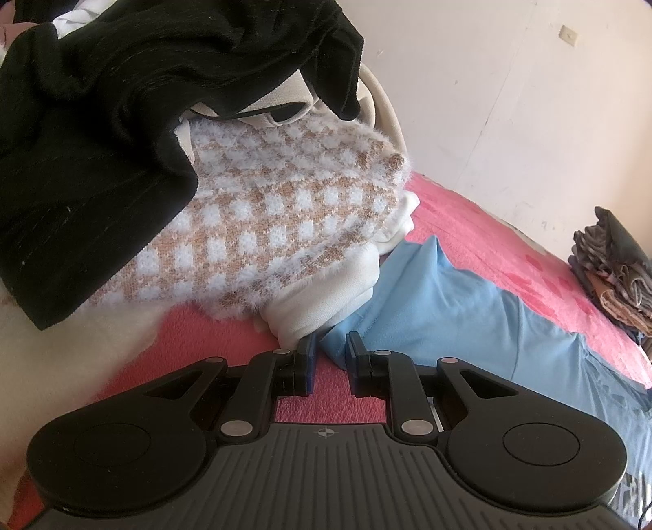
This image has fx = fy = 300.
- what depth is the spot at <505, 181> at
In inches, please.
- roughly 44.2 in
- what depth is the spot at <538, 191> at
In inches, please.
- roughly 42.2 in
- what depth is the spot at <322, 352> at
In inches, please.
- roughly 6.8 in
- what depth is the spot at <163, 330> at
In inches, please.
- roughly 5.6 in
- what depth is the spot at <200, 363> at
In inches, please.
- roughly 3.7 in
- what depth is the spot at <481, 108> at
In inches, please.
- roughly 40.5 in
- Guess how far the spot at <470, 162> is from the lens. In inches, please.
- roughly 45.3 in
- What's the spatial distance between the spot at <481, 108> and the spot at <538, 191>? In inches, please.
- roughly 17.1 in
